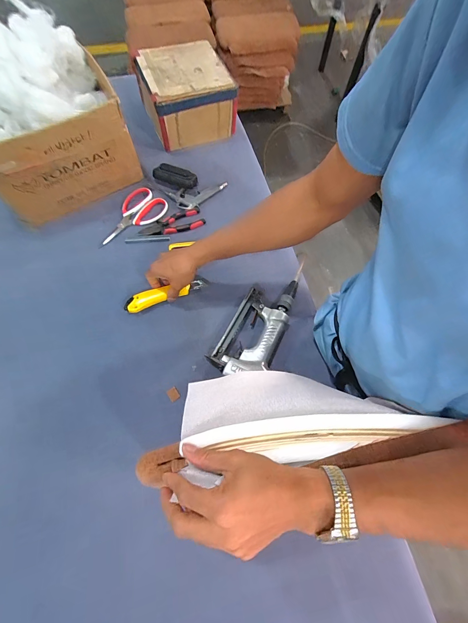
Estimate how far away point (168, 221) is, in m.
0.658
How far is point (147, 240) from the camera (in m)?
0.649
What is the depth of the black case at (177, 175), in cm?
70.1
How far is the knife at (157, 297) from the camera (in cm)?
58.5
